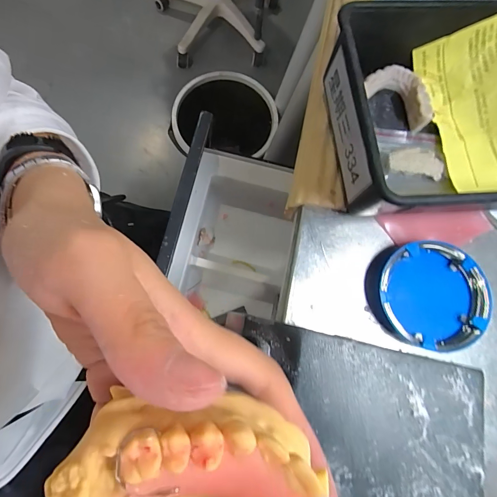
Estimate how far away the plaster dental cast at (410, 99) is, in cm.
27.5
